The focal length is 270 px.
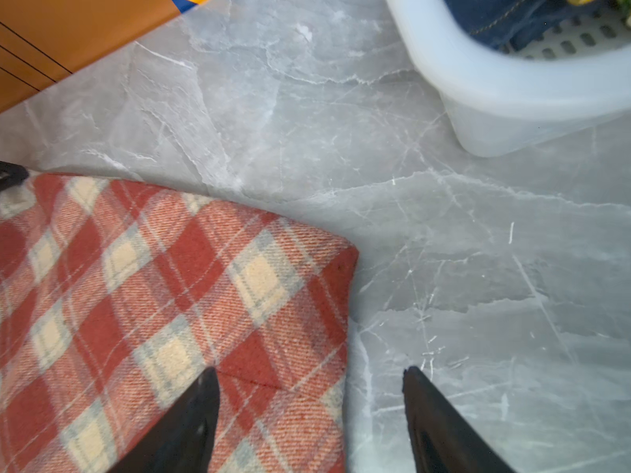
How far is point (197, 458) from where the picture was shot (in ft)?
0.264

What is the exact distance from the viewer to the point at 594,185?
0.468ft

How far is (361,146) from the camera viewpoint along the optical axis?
0.190 m

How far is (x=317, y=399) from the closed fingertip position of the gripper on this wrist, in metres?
0.066

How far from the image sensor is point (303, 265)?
16.7 cm

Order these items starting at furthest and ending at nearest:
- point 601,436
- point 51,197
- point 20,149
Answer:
point 20,149
point 51,197
point 601,436

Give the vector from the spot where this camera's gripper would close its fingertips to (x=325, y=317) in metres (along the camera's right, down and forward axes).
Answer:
(0.008, -0.003, 0.062)

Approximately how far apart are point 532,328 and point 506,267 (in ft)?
0.098

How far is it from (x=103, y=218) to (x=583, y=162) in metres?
0.355

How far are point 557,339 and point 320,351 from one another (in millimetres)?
119

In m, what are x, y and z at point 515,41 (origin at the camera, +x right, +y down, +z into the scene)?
(0.116, -0.106, 0.154)

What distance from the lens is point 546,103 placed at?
6.2 cm

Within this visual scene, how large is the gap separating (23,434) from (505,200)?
1.279 feet

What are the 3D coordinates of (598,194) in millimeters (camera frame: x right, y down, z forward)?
(148, -21, 142)

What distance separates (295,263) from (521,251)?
0.127 meters

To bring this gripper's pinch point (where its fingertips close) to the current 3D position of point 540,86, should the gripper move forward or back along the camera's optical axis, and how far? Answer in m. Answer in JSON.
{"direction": "back", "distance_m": 0.034}

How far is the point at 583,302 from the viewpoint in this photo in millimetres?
135

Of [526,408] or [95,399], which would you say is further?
[95,399]

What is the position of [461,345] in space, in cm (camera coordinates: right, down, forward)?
(7.9, 5.5, 14.7)

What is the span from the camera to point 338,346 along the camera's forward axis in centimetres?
15.1

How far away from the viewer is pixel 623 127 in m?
0.144

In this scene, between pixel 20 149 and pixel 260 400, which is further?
pixel 20 149

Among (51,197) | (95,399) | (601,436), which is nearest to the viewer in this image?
(601,436)

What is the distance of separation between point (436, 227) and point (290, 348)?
4.42 inches

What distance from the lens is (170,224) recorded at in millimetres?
214

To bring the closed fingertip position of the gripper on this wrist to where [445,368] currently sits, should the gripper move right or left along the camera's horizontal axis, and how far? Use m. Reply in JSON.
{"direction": "right", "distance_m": 0.073}

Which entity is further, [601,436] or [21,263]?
[21,263]
